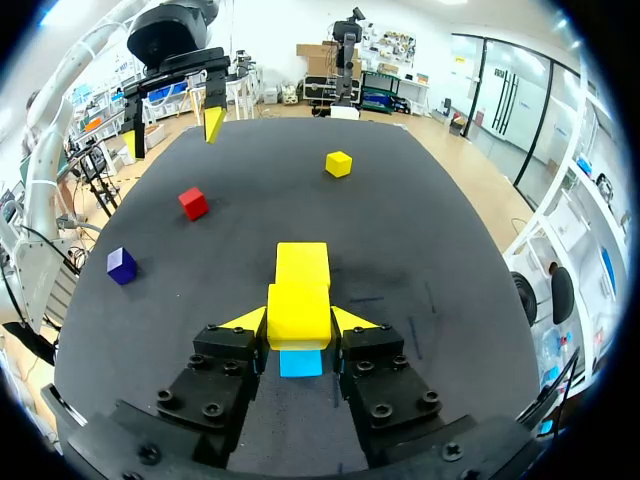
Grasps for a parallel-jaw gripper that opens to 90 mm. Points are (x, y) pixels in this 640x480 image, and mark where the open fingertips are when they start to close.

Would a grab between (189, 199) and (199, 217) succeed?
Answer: Yes

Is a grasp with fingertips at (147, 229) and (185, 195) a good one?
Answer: No

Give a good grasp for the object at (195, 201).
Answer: [[177, 228], [214, 191]]

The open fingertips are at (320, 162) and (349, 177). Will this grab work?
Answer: Yes

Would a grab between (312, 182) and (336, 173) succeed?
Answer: No

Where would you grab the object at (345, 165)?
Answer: [[319, 165], [356, 170]]

